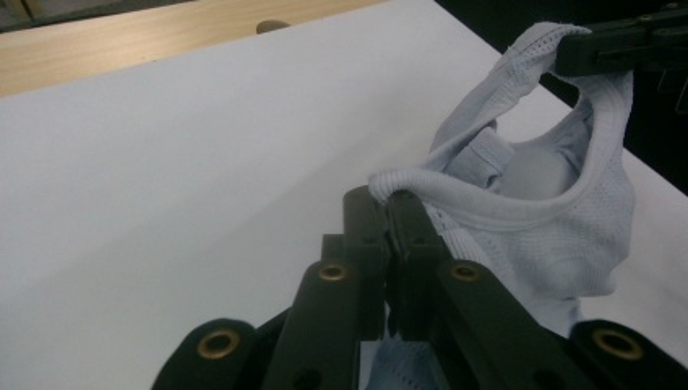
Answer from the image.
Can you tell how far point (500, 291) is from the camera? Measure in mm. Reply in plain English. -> 66 millimeters.
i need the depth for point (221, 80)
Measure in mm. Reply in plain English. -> It's about 323 millimeters away.
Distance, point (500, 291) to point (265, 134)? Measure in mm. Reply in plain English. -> Close to 265 millimeters.
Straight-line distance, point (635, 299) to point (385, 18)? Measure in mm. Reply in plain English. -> The distance is about 412 millimeters.
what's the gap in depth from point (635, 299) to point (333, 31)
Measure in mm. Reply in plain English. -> 97 millimeters behind.
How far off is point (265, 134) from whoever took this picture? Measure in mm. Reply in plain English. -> 302 millimeters or so.
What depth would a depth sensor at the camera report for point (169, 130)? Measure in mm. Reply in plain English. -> Somewhere near 278 millimeters.
